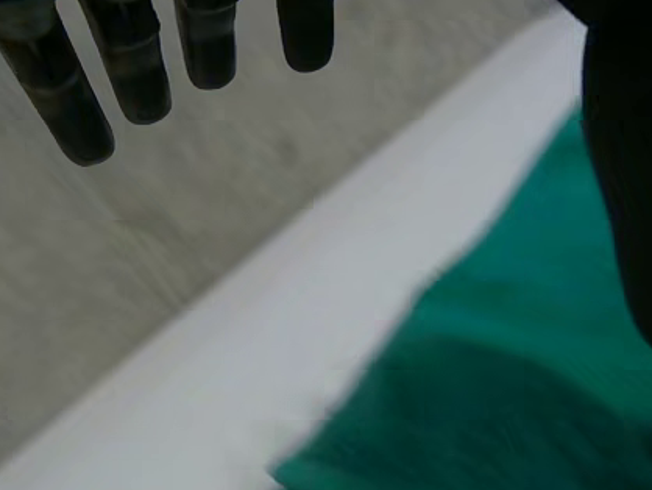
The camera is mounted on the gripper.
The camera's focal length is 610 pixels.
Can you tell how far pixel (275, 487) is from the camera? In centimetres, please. 25.8 cm
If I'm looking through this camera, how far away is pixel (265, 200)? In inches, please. 28.2 in
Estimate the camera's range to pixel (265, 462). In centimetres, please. 28.5 cm
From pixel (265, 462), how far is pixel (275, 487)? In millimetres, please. 27 mm
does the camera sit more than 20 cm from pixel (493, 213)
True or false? True
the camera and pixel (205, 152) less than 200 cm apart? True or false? True
